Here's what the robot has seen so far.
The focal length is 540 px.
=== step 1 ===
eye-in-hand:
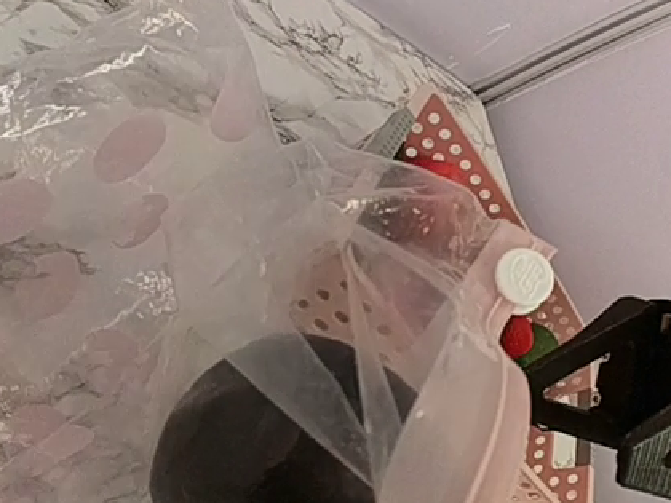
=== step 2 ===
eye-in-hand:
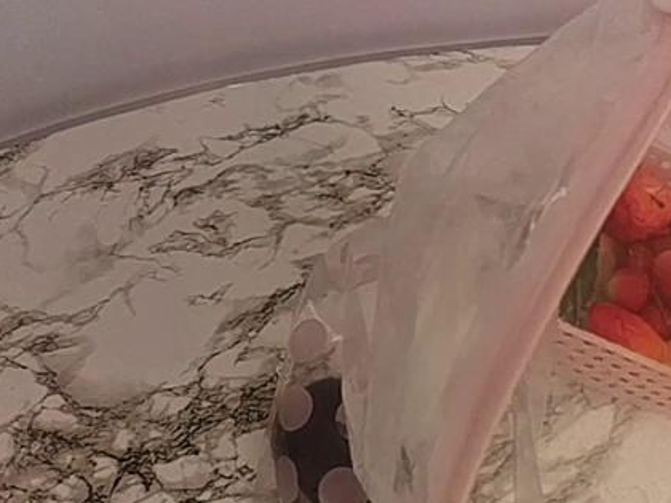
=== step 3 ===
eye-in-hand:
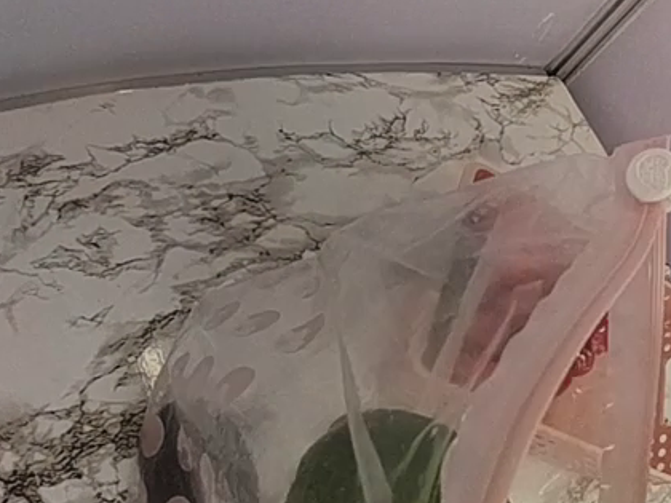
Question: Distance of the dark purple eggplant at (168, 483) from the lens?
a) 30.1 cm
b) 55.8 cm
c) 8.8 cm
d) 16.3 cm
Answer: a

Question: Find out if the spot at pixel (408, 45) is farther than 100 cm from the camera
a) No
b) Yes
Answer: a

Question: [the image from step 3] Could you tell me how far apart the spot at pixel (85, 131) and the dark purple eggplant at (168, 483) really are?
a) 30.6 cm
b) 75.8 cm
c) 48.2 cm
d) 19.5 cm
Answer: a

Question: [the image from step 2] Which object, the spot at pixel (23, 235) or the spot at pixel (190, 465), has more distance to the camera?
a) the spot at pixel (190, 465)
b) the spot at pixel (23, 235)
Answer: b

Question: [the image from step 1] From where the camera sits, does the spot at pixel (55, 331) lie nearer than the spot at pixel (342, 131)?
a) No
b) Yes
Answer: b

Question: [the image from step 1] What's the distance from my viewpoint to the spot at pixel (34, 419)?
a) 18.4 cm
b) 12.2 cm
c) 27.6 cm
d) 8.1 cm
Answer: a

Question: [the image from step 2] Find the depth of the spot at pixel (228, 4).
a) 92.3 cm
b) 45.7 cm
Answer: b

